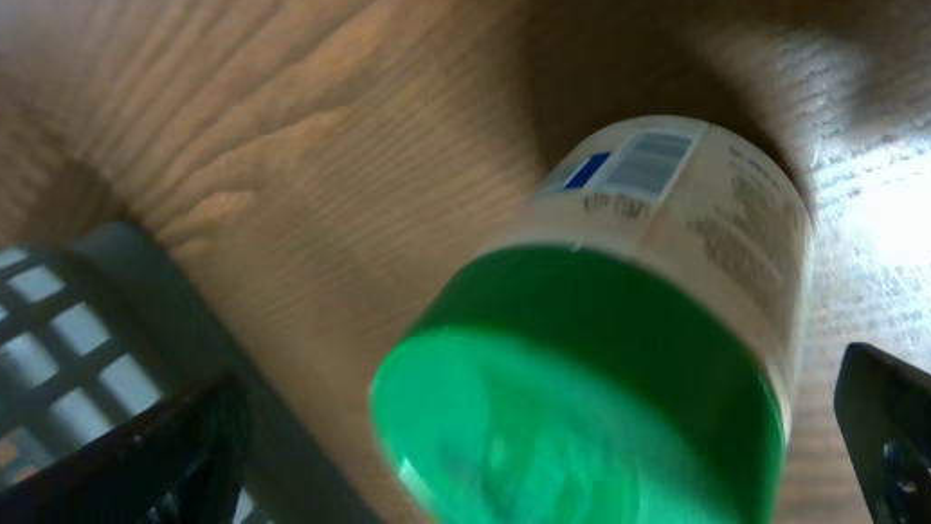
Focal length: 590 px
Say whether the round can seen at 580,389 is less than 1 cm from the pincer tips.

no

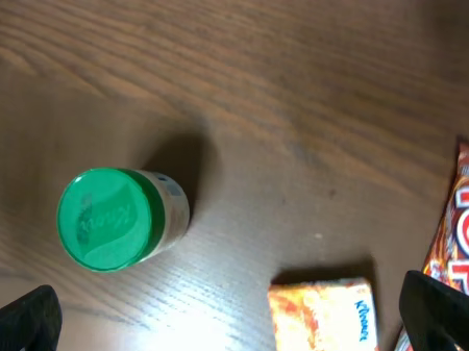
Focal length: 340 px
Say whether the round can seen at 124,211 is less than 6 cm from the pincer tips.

no

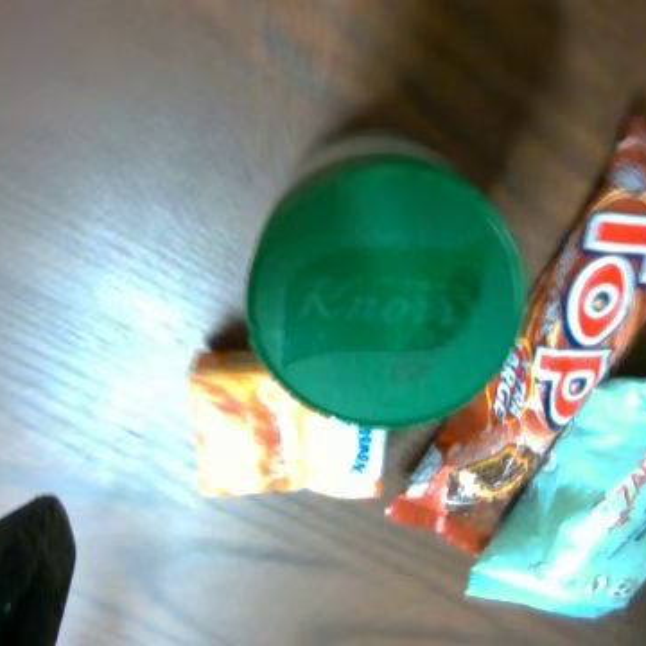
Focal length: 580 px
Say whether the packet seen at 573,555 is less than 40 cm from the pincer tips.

yes

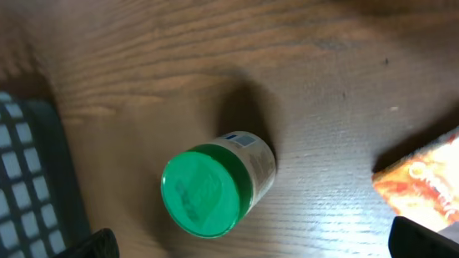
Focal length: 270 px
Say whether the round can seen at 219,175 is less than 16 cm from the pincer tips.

yes

